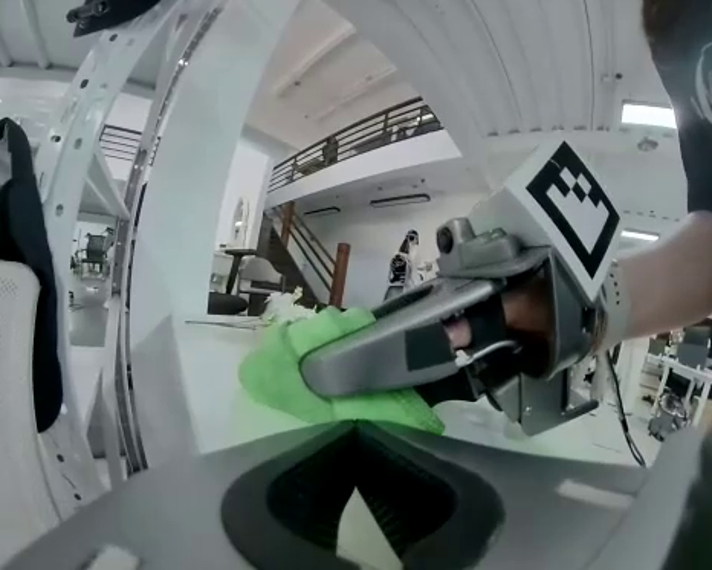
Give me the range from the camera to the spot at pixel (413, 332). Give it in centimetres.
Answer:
10.9 centimetres
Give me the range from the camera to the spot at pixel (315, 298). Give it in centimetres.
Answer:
404.1 centimetres
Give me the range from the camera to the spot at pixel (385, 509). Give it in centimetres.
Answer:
5.3 centimetres
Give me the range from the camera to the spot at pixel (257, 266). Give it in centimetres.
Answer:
251.7 centimetres
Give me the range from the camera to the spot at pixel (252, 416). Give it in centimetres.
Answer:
18.7 centimetres
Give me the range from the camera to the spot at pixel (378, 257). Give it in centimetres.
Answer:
447.3 centimetres
